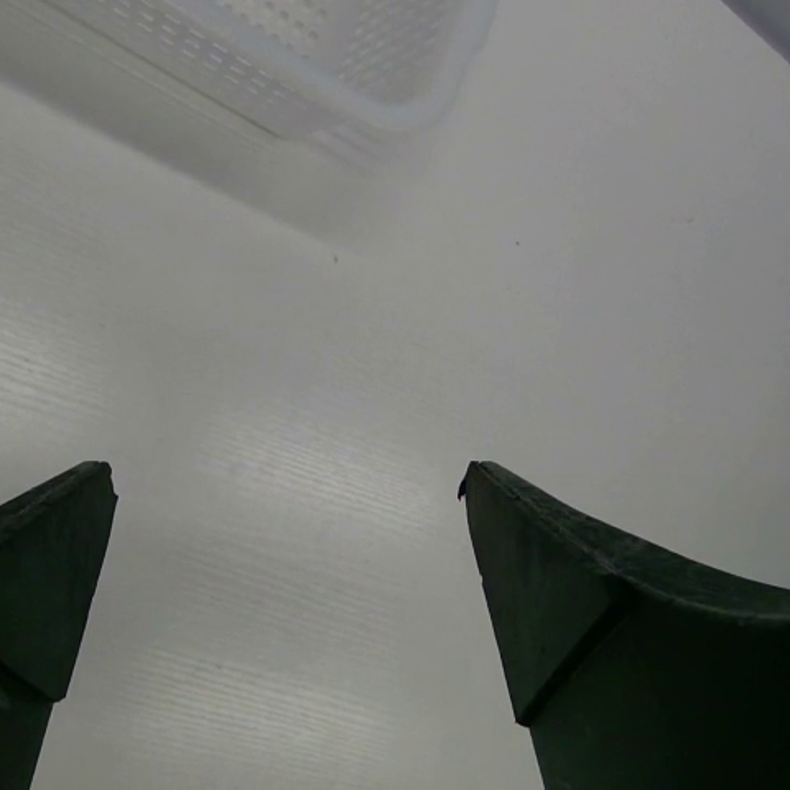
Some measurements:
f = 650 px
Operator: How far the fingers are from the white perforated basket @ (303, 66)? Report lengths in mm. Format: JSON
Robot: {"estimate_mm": 172}
